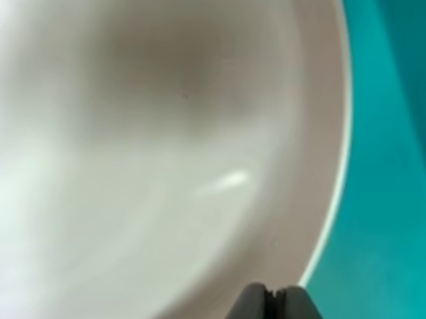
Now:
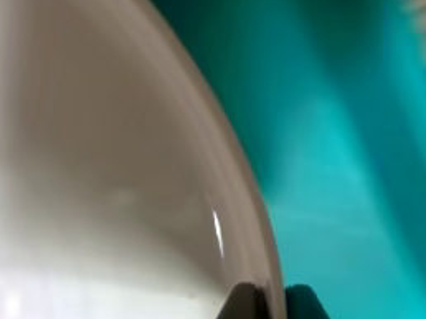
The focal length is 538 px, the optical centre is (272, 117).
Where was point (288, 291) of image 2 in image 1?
on the gripper
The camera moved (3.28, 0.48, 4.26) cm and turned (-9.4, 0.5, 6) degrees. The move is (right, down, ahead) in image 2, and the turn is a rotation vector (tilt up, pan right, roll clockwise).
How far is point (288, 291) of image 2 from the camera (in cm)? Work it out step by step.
Same point in image 1: it moves with the camera, so can't triangulate
Depth by eye: about 8.7 cm
